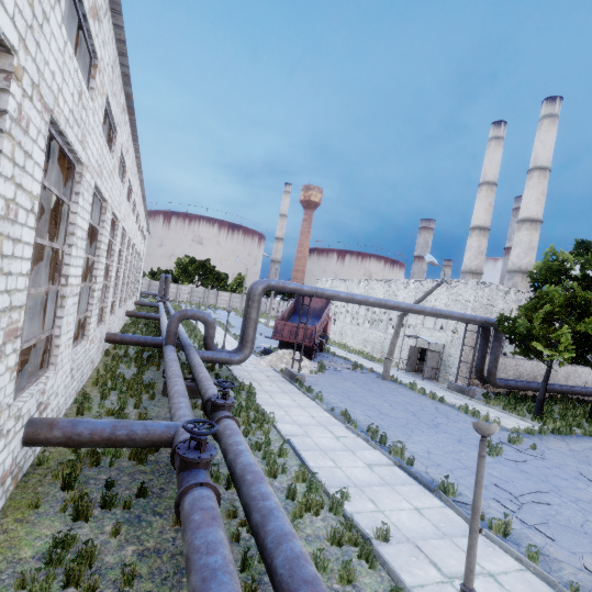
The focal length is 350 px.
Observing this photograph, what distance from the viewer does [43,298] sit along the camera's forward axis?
8.74 meters

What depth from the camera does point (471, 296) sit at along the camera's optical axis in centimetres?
2612

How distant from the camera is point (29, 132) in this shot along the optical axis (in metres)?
5.02

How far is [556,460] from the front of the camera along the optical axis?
45.3 ft

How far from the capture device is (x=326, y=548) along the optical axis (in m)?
6.41

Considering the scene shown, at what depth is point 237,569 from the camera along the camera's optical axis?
550cm

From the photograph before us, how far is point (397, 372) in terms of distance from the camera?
28584 mm

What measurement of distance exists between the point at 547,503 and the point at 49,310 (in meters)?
14.5

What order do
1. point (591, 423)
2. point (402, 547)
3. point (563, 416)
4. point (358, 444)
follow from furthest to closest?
1. point (563, 416)
2. point (591, 423)
3. point (358, 444)
4. point (402, 547)

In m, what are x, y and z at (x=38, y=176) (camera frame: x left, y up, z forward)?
(4.22, 1.95, 5.62)

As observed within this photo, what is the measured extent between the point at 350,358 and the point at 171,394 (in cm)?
2399

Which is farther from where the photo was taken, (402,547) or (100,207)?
(100,207)

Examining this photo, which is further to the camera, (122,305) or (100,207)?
(122,305)

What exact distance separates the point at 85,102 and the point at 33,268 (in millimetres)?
4201

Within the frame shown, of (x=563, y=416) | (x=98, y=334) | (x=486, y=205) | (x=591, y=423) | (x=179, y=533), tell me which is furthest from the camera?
(x=486, y=205)

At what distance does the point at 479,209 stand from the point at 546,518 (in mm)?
49049

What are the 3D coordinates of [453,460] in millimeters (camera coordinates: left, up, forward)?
(-5262, -5591, 11918)

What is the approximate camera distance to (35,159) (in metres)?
5.40

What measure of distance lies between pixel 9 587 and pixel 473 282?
2780cm

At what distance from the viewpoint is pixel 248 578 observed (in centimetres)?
537

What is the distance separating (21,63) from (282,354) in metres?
20.1

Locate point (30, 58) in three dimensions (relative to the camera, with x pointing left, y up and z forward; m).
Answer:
(3.65, 3.23, 4.76)

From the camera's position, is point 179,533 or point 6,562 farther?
point 179,533
